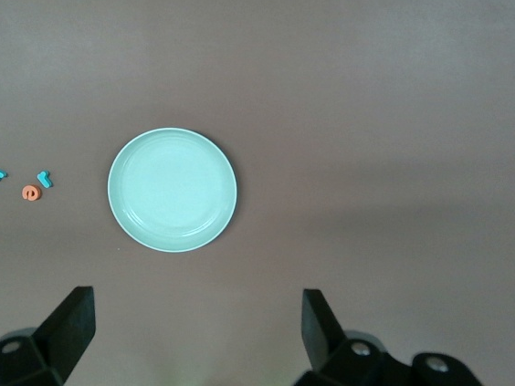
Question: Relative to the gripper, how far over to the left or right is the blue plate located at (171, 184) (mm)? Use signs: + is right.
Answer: -71

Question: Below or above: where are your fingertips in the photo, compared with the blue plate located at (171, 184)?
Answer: below

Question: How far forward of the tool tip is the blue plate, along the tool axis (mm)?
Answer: 400

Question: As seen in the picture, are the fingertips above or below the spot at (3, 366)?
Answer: above

